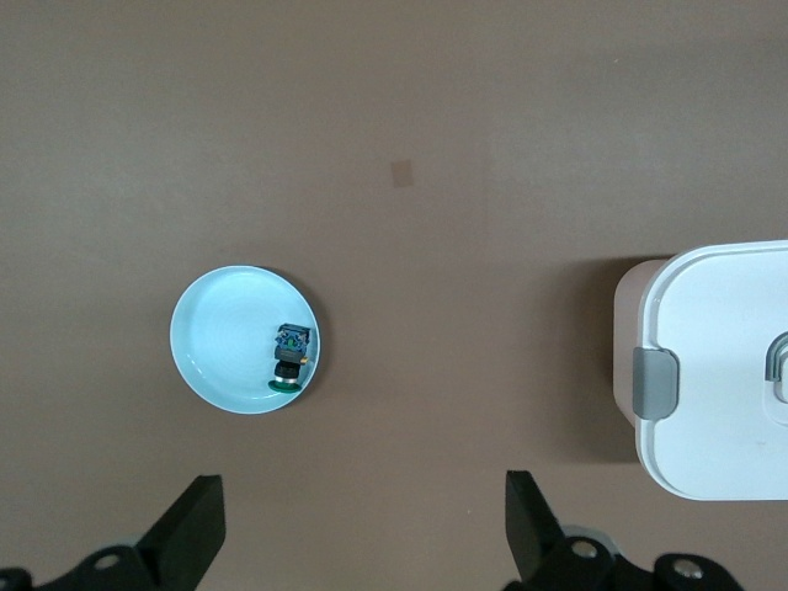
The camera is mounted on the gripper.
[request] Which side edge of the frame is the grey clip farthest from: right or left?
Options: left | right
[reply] left
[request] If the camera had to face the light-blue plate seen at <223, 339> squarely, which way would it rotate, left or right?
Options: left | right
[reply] left
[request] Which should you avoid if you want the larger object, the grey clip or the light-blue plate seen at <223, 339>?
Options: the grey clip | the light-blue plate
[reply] the grey clip
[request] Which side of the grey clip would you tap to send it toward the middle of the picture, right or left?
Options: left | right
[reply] right
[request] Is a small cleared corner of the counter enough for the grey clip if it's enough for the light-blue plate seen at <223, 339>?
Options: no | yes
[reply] yes
